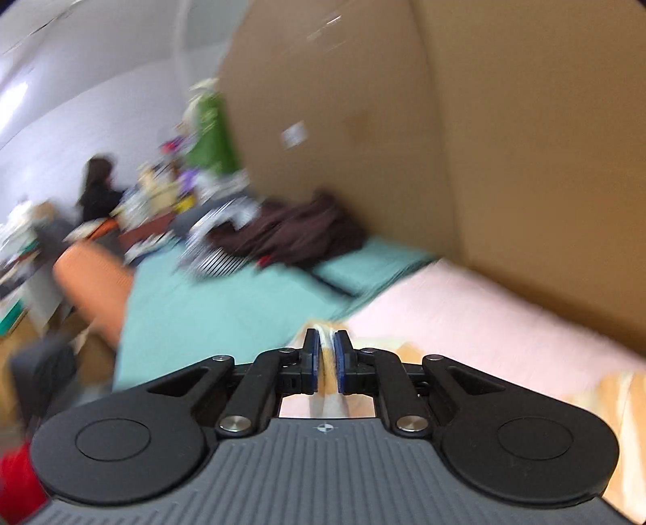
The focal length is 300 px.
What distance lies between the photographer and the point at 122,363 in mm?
359

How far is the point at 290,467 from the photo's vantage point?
0.05 meters

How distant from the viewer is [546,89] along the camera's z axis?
14.5 cm

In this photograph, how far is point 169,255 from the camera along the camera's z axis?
809mm

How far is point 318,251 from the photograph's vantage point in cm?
50.0

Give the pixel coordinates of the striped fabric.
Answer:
[328,364]

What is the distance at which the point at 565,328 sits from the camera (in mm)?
203

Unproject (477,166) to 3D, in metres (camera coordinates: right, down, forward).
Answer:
(0.145, -0.104, 0.253)

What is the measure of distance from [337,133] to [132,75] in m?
2.52

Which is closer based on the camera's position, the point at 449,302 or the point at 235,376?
the point at 235,376

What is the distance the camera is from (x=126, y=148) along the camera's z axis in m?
1.94

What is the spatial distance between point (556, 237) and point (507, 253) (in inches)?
2.74

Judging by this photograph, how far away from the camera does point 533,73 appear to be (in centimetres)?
14.6

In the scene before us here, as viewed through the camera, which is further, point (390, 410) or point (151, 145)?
point (151, 145)

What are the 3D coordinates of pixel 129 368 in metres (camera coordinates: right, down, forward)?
(-0.286, 0.136, 0.348)

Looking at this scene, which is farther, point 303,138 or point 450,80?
point 303,138

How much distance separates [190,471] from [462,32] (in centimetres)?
31.0
